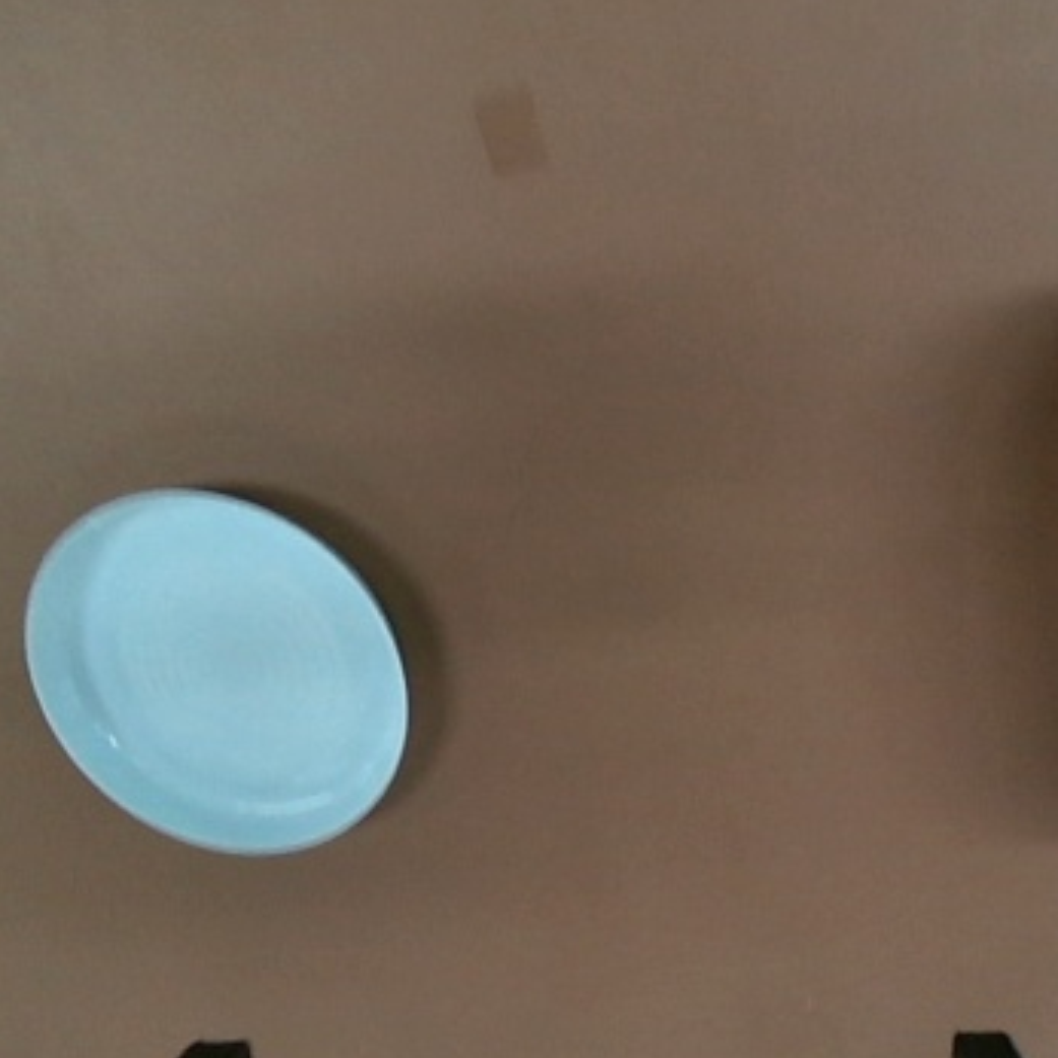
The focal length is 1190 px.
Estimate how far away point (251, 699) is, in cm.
57.3
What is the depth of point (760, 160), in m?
0.455
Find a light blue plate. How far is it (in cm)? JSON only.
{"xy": [211, 660], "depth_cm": 56.7}
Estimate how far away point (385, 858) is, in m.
0.604
